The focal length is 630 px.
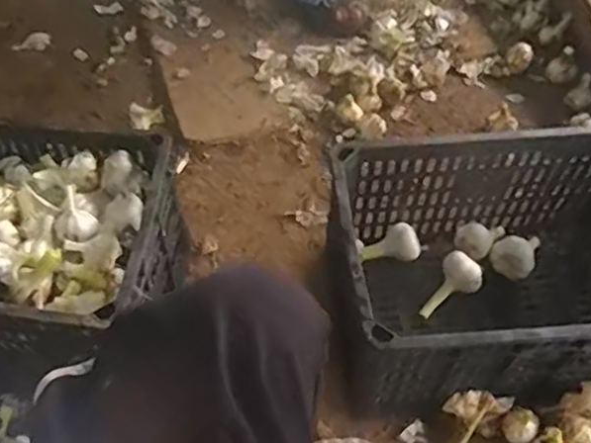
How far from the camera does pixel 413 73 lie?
1279 millimetres

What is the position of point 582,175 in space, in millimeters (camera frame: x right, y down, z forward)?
(416, -63, 931)

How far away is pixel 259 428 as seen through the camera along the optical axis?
1.320ft

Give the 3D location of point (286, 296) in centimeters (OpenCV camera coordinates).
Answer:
(-0.6, 5.1, 41.3)

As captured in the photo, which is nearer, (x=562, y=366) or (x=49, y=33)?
(x=562, y=366)

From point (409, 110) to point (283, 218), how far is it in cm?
35.7

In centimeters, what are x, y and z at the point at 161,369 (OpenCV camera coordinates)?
(-9.1, 10.1, 41.3)

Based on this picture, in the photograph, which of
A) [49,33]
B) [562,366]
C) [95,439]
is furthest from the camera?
[49,33]

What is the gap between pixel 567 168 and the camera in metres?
0.919

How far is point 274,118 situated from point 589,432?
0.749 meters

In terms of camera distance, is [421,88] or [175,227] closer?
[175,227]

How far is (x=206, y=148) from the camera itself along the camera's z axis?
3.794 ft

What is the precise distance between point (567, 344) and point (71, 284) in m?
0.581

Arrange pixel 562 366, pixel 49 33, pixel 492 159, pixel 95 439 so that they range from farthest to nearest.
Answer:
pixel 49 33 → pixel 492 159 → pixel 562 366 → pixel 95 439

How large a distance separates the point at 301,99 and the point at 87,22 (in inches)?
21.26

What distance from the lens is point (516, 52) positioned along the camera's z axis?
1278 millimetres

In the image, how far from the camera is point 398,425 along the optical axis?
2.702ft

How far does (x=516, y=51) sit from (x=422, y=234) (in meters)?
0.506

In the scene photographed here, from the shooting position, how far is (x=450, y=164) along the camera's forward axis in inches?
34.18

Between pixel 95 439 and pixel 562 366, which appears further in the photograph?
pixel 562 366

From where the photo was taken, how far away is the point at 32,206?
82.9 cm

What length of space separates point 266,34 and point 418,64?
327 mm

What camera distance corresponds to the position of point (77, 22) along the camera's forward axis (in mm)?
1418
